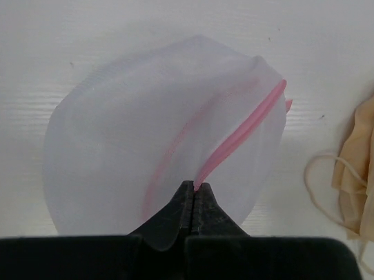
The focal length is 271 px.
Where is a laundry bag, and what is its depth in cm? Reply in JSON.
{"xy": [121, 126], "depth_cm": 23.5}
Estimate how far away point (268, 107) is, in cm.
27.1
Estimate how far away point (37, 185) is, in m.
0.23
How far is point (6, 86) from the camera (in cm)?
21.2
